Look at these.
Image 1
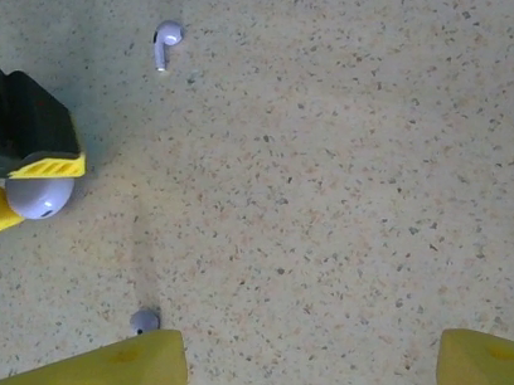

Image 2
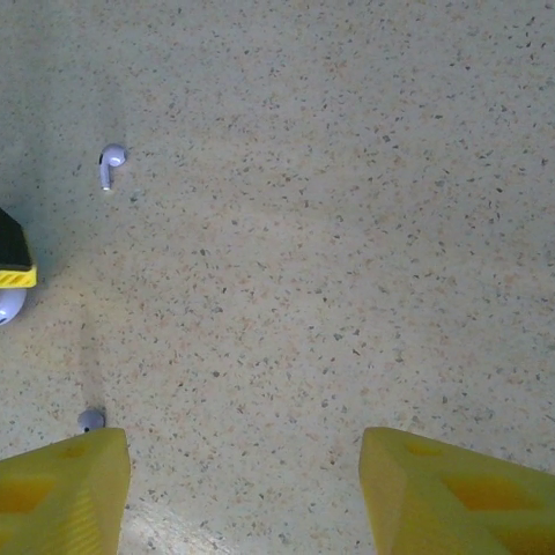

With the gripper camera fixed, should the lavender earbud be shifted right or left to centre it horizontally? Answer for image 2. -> right
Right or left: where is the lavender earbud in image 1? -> left
